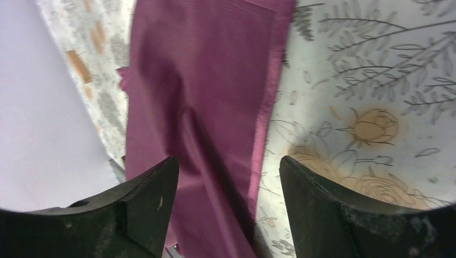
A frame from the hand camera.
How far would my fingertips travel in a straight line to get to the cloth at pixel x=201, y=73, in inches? I estimate 2.9 inches.
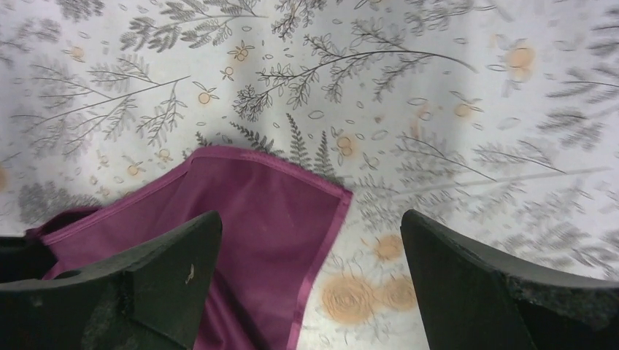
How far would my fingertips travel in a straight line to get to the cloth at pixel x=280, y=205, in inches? I estimate 3.5 inches.
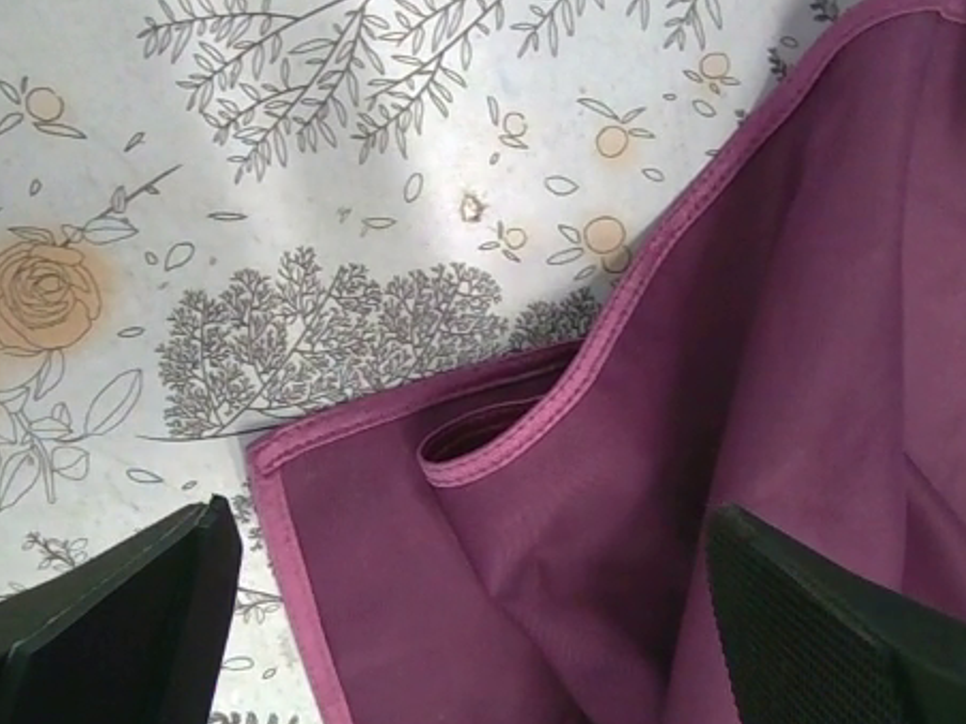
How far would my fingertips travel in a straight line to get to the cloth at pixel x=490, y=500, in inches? I estimate 3.3 inches.
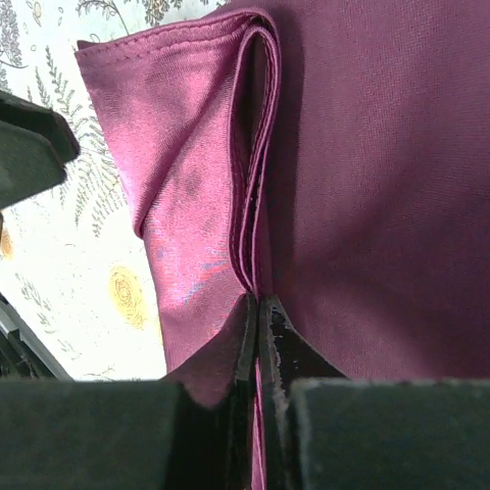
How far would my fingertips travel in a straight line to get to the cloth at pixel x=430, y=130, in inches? I estimate 3.0 inches.
